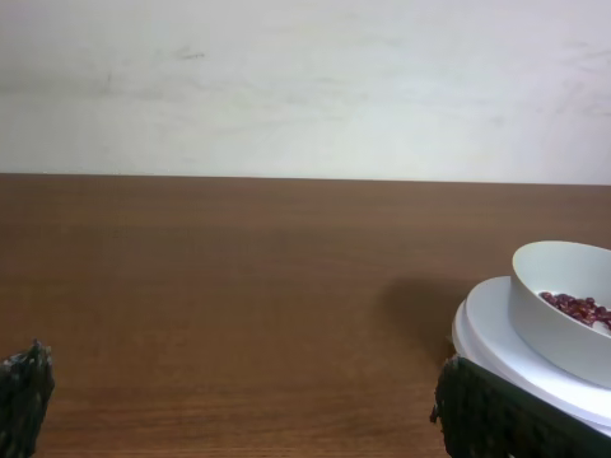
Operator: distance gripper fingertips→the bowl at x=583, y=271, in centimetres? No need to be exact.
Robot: 35
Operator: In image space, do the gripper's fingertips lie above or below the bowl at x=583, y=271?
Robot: below
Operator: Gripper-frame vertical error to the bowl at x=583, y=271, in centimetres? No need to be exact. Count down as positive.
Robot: 10
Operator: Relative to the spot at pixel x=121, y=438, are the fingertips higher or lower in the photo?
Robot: higher
